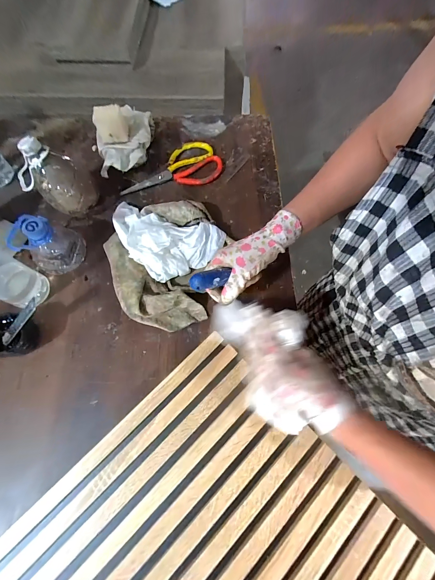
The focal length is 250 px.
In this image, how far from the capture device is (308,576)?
0.296 metres

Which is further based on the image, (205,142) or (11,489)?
(205,142)

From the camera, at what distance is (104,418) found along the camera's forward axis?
1.201ft

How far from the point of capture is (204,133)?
1.824ft

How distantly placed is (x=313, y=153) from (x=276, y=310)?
5.052 ft

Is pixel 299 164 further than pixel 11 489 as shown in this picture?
Yes

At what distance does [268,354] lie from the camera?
0.319m

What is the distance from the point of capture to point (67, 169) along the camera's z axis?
1.373 feet

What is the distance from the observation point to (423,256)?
0.194 metres

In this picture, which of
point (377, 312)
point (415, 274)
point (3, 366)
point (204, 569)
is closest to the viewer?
point (415, 274)

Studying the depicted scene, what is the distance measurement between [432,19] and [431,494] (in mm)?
2653

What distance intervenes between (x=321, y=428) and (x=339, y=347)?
15.2cm

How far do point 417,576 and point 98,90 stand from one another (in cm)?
112.1

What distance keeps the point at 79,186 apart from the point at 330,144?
1.620 meters

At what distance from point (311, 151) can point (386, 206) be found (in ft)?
5.123

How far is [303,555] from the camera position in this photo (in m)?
0.303

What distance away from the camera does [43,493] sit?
1.057ft

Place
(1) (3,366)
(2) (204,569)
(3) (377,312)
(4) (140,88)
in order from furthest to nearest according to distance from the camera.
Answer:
(4) (140,88), (1) (3,366), (2) (204,569), (3) (377,312)

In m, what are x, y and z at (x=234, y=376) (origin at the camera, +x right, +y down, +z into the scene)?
(0.025, 0.126, 0.369)

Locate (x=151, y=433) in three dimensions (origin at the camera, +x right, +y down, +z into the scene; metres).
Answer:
(-0.090, 0.196, 0.345)

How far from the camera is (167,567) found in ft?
0.976

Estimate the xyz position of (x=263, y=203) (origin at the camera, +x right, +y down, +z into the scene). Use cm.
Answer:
(9.1, -17.1, 49.6)

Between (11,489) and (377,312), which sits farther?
(11,489)
